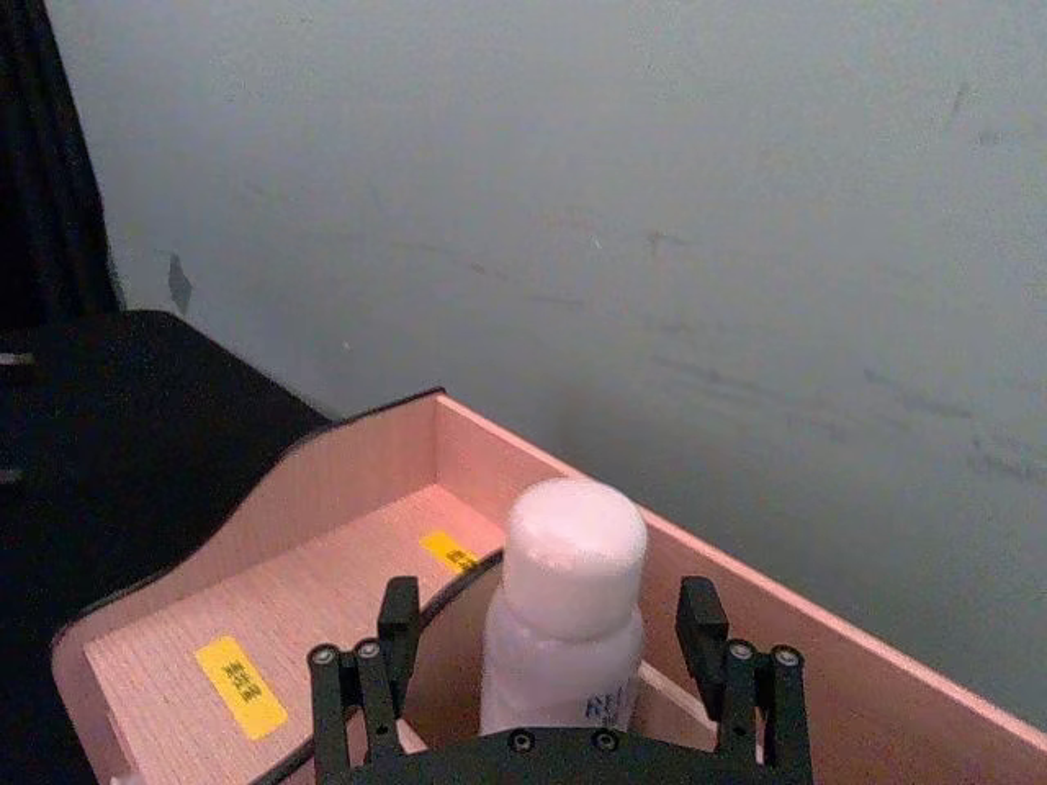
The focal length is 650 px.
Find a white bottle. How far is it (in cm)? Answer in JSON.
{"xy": [565, 625], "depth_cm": 15.4}
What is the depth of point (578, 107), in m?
0.312
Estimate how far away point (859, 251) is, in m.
0.248
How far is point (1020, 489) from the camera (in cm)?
23.7
